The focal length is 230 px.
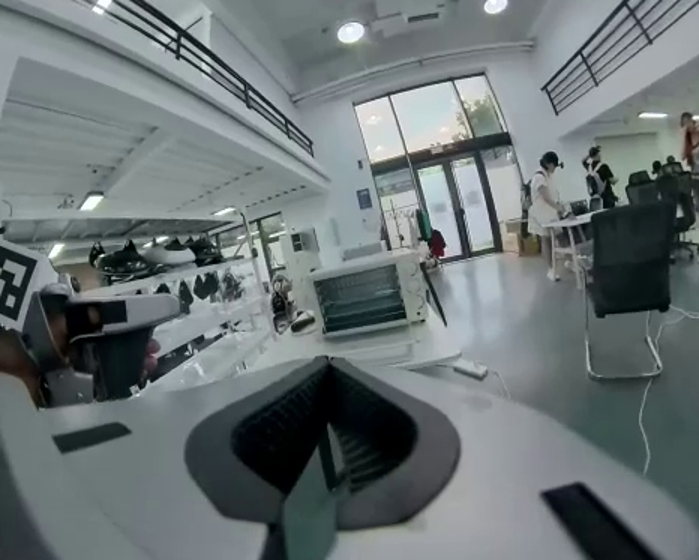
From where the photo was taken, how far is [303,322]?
1.15 metres

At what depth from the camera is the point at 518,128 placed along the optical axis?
343.9 centimetres

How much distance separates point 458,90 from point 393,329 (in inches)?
229.47

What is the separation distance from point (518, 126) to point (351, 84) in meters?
3.64

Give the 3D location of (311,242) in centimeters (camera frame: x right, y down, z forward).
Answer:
(-88.0, -86.1, 511.9)

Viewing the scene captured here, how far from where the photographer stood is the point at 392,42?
3.12 metres

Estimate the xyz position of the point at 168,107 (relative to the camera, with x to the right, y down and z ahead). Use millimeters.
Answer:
(-1464, -1371, 1193)

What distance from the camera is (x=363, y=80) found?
3818mm

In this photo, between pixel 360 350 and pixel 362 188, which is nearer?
pixel 360 350

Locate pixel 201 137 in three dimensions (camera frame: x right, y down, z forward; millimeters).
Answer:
(-1502, -1427, 1757)

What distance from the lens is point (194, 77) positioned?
1280 mm

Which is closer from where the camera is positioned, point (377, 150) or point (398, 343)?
point (398, 343)

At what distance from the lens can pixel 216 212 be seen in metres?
3.79

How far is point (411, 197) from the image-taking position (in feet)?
15.35

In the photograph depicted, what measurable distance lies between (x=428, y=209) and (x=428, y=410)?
513.5 cm

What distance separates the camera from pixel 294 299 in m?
5.30

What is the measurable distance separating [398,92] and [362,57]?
45.61 inches

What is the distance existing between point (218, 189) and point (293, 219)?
2239 mm

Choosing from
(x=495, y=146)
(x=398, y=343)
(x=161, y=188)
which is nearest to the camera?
(x=398, y=343)

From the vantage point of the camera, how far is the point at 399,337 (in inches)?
30.67

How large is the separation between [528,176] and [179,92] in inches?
223.18

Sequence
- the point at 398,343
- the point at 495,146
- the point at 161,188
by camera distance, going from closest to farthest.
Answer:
the point at 398,343, the point at 161,188, the point at 495,146
